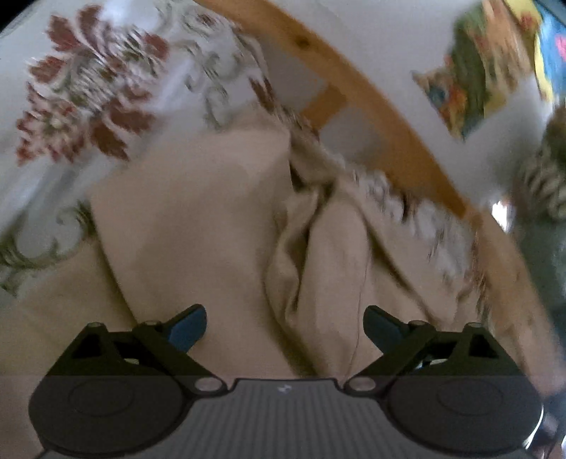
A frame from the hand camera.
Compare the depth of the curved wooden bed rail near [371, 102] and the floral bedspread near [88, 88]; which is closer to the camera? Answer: floral bedspread
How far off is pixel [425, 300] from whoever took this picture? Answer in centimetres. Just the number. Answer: 27.9
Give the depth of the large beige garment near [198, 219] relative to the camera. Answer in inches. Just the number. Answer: 7.0
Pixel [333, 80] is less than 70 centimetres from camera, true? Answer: yes
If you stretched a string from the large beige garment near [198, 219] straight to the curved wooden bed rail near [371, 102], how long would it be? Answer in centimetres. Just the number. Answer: 39.9
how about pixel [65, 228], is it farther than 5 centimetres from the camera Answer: yes
